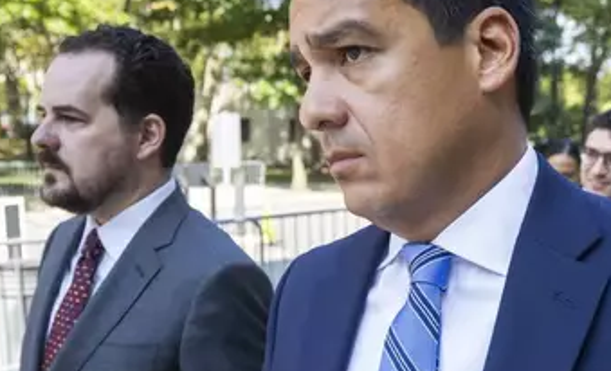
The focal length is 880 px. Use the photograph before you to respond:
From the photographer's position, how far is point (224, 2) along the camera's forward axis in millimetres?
20852

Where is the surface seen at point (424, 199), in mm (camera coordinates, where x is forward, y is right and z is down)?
(1269, 173, 19)

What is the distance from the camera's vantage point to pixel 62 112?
8.29 feet

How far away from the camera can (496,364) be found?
3.79ft

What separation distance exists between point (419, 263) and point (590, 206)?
0.27 m

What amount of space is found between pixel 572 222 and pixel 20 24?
67.3 feet

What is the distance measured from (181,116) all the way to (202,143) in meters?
31.4

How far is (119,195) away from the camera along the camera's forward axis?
256cm

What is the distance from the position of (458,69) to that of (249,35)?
20890 mm

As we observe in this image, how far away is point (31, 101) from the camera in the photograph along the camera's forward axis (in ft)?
199

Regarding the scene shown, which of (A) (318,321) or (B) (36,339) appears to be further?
(B) (36,339)

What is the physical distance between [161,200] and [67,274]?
1.31 ft

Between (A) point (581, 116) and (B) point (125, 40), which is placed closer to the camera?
(B) point (125, 40)

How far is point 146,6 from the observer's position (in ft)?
74.0

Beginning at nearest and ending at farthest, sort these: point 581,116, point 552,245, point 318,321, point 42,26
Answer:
point 552,245
point 318,321
point 42,26
point 581,116

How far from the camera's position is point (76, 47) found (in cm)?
260

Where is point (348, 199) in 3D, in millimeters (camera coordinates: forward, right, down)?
(1298, 64, 20)

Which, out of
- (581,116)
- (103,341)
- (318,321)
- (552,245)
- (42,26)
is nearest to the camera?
(552,245)

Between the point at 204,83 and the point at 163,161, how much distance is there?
1041 inches

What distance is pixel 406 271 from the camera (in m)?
1.40

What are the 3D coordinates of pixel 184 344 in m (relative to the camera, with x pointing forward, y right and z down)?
(2.16, -0.29, 0.39)

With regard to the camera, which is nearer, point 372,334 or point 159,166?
point 372,334

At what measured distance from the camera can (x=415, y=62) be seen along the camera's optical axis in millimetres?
1237
